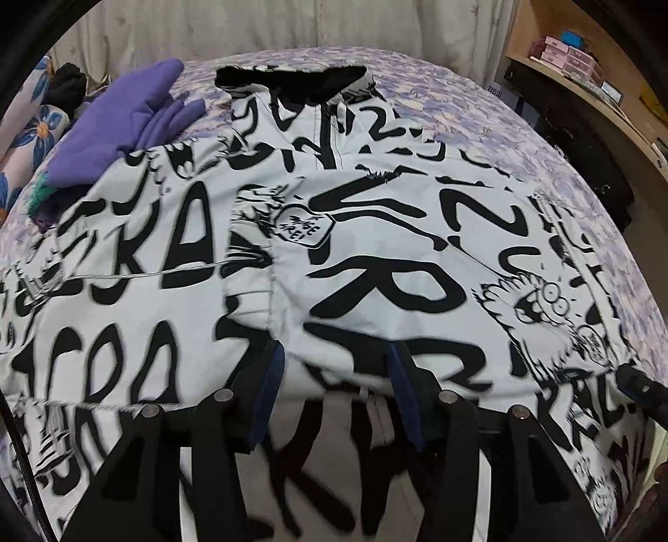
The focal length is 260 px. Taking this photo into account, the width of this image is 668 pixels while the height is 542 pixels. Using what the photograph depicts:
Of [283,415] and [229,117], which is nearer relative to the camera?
[283,415]

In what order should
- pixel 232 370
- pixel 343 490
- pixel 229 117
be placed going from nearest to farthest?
pixel 343 490 < pixel 232 370 < pixel 229 117

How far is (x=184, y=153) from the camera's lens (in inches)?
8.53

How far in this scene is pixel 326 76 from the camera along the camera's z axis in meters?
0.298

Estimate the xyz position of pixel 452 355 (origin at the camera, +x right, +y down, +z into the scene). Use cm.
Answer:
(6.6, 4.1, 12.8)

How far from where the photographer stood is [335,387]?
0.128 m

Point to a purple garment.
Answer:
(121, 121)

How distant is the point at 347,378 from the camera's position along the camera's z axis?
5.18 inches

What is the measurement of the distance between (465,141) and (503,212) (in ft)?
0.628

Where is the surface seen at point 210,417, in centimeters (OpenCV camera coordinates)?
(-3.7, 4.1, 6.4)

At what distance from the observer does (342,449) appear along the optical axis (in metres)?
0.108

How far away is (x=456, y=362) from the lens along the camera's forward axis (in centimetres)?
12.6

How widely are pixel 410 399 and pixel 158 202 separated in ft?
0.743

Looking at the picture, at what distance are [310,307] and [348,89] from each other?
0.346m

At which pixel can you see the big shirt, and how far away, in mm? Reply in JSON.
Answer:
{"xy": [375, 258], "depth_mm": 162}

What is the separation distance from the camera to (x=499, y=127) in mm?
410

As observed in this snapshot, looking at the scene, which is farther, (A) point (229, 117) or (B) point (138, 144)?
(A) point (229, 117)

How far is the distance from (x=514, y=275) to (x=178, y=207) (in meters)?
0.298

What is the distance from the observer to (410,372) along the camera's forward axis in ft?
0.303
